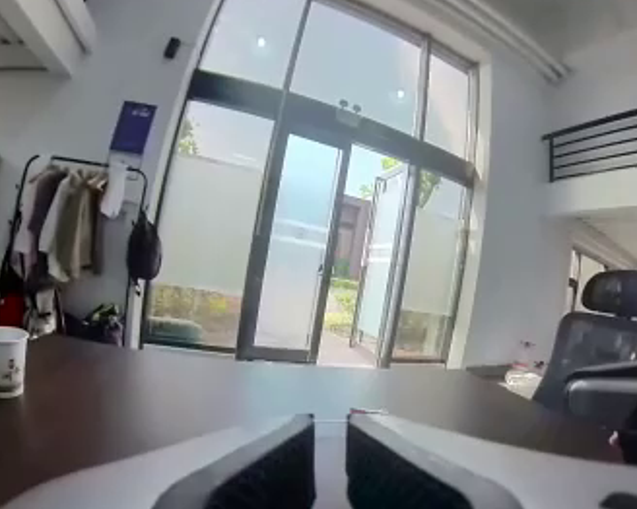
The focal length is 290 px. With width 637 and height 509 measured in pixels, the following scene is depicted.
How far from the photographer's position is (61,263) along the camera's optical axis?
1592 mm

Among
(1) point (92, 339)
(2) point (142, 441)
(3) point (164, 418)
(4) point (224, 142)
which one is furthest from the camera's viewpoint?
(4) point (224, 142)

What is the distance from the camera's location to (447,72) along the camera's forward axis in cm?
347.7

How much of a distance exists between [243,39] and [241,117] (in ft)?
3.01

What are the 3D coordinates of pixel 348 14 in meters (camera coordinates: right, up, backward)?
(0.355, 2.949, -3.028)

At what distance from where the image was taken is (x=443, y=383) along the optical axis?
0.71m

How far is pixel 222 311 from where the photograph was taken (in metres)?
2.67

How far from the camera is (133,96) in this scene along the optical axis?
210.9 cm

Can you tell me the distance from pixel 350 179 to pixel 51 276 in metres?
2.84

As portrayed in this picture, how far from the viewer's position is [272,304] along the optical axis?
9.235 ft

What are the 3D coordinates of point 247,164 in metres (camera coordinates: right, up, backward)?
(-0.682, 0.874, -2.731)

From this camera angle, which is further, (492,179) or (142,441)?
(492,179)

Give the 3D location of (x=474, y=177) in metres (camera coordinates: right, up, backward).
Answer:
(2.006, 1.004, -3.455)

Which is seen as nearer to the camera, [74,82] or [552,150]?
[74,82]

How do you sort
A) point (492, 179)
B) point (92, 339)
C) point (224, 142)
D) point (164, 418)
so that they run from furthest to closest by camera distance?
point (492, 179)
point (224, 142)
point (92, 339)
point (164, 418)

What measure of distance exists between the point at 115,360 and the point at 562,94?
5.68m

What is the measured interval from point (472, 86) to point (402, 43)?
1.18m

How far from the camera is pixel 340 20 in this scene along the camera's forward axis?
2995 mm

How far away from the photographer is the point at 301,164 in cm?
288.9

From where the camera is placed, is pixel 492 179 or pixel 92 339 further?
pixel 492 179

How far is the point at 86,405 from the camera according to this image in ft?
1.06

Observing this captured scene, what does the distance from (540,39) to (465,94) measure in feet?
5.45

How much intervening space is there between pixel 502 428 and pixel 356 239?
2902mm
